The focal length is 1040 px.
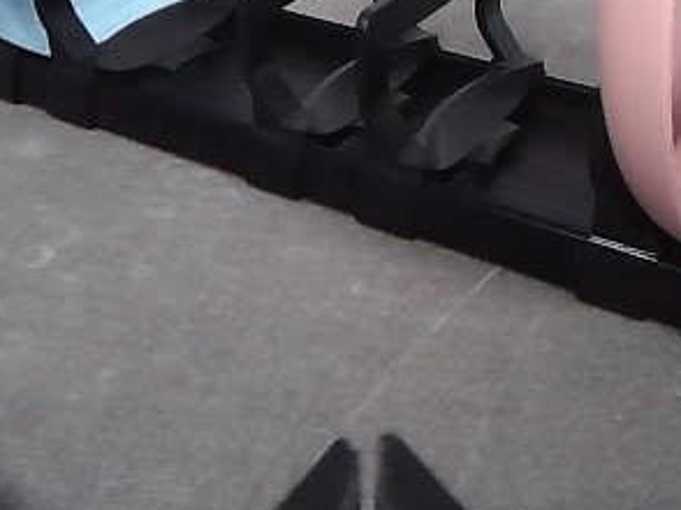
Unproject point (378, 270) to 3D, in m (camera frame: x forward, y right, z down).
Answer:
(0.360, 0.013, 0.005)

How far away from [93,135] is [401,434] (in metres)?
0.212

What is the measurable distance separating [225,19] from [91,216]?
0.512 feet

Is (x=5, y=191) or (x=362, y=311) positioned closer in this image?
(x=362, y=311)

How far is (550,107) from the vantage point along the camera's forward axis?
17.40 inches

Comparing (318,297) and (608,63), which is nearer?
(608,63)

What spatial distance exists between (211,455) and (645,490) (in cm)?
11.6

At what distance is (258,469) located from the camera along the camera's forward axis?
0.285 metres

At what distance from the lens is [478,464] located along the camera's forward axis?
286 millimetres

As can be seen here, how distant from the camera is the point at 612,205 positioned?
34.4 centimetres

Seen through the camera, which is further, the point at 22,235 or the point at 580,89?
the point at 580,89

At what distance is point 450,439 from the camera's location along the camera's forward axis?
294 mm

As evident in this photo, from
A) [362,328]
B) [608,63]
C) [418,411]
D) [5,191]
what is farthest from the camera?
[5,191]

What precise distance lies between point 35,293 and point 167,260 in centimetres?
4.5

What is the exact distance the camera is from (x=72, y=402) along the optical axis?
307mm

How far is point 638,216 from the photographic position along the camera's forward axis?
0.335 m

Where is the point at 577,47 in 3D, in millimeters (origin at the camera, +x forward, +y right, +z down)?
(514, 118, -103)

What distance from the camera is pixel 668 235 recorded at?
0.327m

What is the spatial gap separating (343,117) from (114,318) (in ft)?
0.384

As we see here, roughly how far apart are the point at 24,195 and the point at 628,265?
0.734 ft

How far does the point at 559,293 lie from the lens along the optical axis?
0.348m

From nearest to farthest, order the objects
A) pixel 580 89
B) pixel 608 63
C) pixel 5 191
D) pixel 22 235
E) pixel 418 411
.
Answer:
pixel 608 63 < pixel 418 411 < pixel 22 235 < pixel 5 191 < pixel 580 89

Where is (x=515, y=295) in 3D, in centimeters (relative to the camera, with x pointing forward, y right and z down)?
(34.7, 5.8, 1.3)
